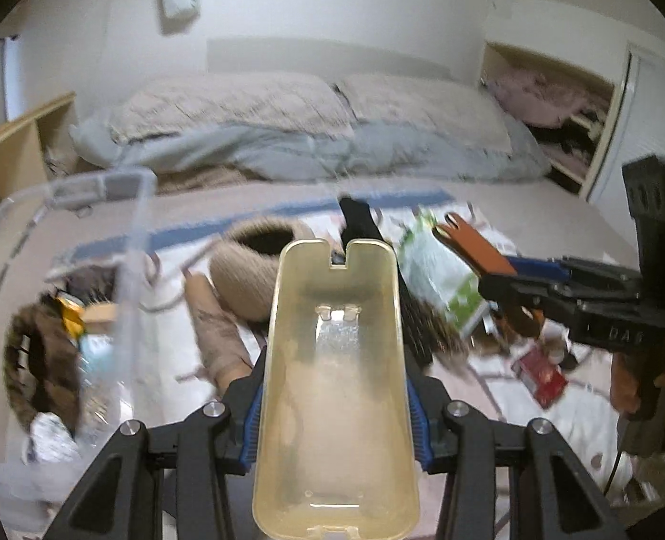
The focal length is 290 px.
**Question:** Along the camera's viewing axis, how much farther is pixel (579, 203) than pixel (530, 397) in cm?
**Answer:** About 57.6 centimetres

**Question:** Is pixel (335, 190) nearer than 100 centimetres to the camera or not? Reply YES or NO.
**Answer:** YES

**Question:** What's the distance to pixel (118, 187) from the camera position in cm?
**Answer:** About 30.7 centimetres

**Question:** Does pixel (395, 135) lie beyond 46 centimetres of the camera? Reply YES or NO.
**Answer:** YES

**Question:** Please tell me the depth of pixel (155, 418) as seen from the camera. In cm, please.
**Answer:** About 24.6 centimetres

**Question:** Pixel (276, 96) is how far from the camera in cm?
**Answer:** About 68.9 centimetres

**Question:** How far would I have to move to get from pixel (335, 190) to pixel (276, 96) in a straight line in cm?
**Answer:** About 31.8 centimetres

